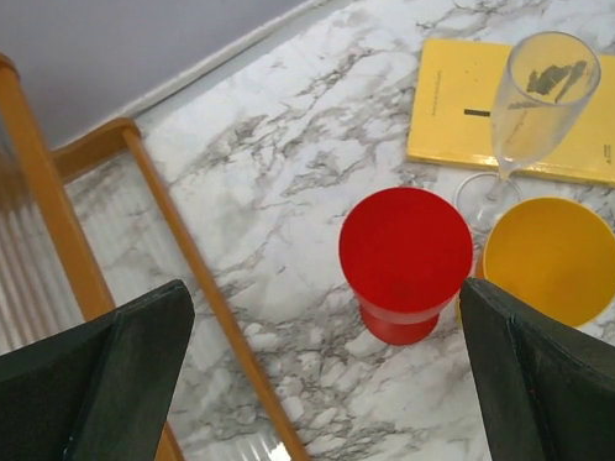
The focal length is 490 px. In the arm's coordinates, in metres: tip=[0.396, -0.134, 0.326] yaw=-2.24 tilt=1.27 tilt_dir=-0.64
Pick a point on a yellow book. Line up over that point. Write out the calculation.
Yellow book: pixel (461, 72)
Where the gripper would land: (368, 381)
Gap right in the picture ~ 0.108 m
Gap up in the picture ~ 0.312 m
Picture right, in the arm's axes = (cos(yaw), sin(yaw)) = (cos(-2.24), sin(-2.24)) = (-0.620, -0.784)
Picture up, in the arm's axes = (-sin(yaw), cos(yaw)) = (0.784, -0.620)
Move = gap right * picture right + gap up * picture up = 0.108 * (-0.620, -0.784) + 0.312 * (0.784, -0.620) = (0.178, -0.278) m
Target = tip + move = (0.396, -0.134) + (0.178, -0.278) = (0.574, -0.412) m
Distance to move = sqrt(0.178**2 + (-0.278)**2) = 0.330 m
Lined up before the move (within 0.02 m)? 0.330 >= 0.02, so no
